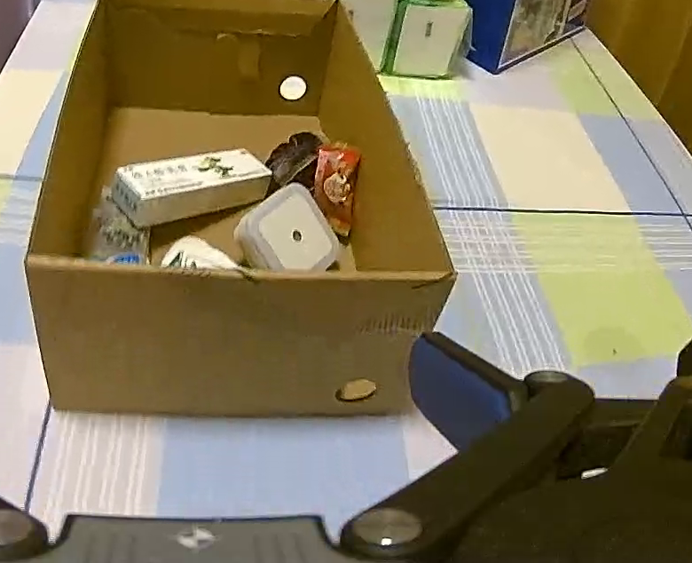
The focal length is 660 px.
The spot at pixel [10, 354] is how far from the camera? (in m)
Somewhere near 0.398 metres.
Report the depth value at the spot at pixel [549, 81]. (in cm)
Its depth is about 81.2 centimetres.
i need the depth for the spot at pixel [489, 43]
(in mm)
Roughly 772 millimetres.
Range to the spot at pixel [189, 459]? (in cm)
38.4 centimetres from the camera.
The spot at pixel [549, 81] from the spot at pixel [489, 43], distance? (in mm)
104 millimetres or so.
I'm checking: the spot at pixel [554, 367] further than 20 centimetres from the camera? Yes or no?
Yes.
